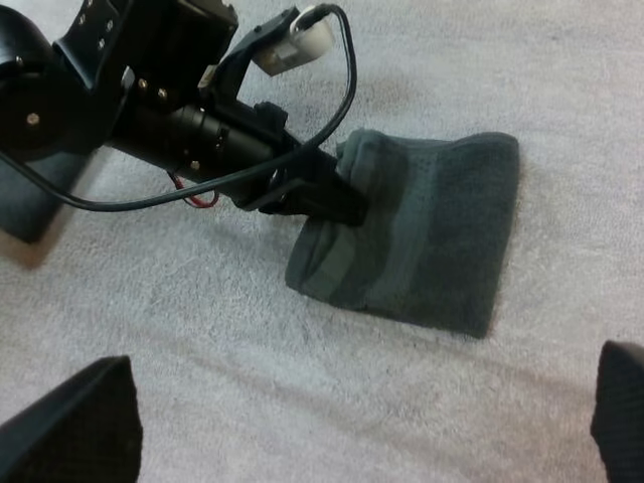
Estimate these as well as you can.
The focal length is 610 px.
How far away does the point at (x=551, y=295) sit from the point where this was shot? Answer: about 0.418 meters
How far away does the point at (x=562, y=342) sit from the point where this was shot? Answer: about 0.405 meters
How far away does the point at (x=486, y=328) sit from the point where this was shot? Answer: about 0.419 meters
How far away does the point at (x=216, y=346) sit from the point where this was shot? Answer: about 0.475 meters
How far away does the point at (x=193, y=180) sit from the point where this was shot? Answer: about 0.390 meters
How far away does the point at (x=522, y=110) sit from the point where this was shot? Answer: about 0.471 meters
